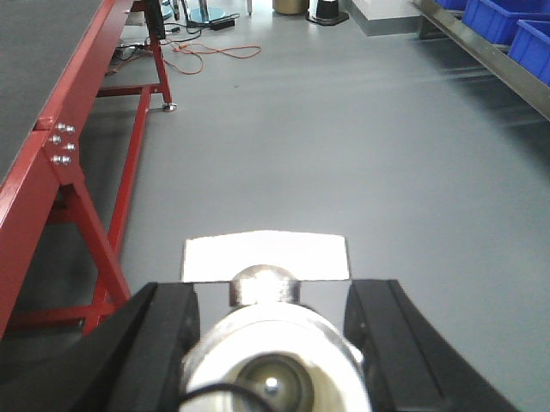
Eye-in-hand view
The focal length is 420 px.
Need depth of the surface at 192,142 from the camera. Give it in feet.
Answer:
6.4 feet
In the actual world, the surface at 363,196 is how far from the valve at pixel 271,369? Give it in feet.
Answer:
5.3 feet
dist the surface at 97,33 to the surface at 300,172? Give it in feet.
Answer:
3.1 feet
For this image, determine the depth of the valve at pixel 271,369. Give it in feet.
Answer:
0.3 feet
am i right that the surface at 145,125 is further from camera than the surface at 97,33
Write 1 for yes and 0 for no.
Answer:
1
